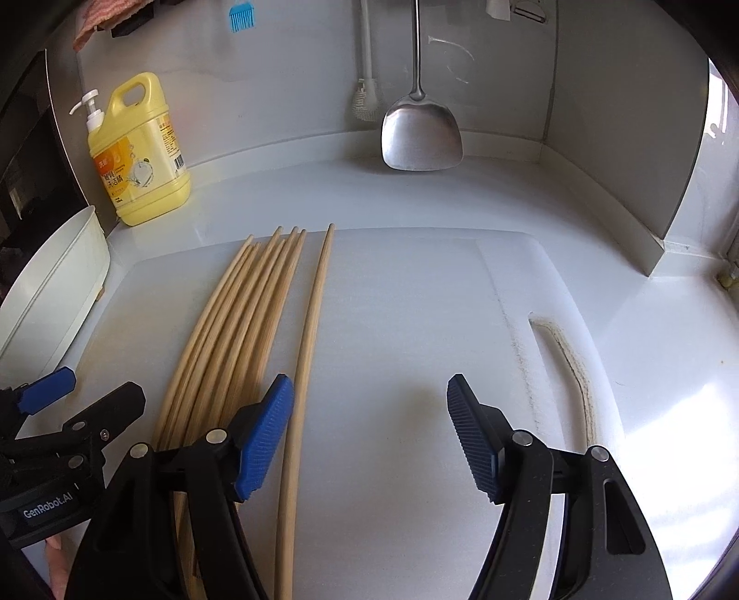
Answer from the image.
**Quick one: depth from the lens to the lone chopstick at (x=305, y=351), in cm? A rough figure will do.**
14 cm

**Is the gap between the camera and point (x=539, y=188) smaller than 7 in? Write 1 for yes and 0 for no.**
0

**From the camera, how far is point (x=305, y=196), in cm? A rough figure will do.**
28 cm

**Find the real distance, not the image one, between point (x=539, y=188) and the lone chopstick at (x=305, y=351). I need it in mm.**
337 mm

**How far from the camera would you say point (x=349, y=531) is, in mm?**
90 mm

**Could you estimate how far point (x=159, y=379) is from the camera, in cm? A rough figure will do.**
14 cm

